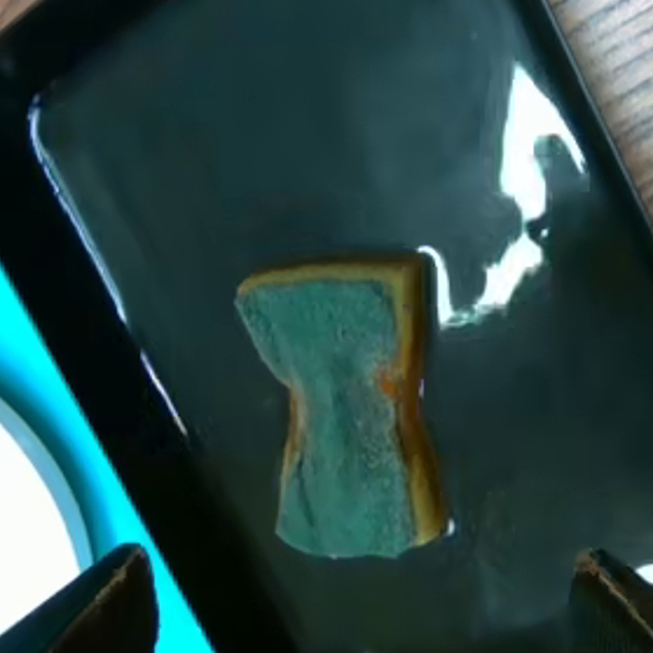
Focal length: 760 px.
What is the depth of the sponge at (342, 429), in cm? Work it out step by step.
True size: about 9.5 cm
Edges: (329, 263), (352, 557)
Apparent size = sqrt((352 - 329)^2 + (557 - 263)^2) = 295 px
Distance from the camera = focal length * true size / apparent size = 760 * 9.5 / 295 = 24.5 cm
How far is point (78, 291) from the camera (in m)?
0.270
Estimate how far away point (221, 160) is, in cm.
25.5
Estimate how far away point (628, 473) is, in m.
0.237
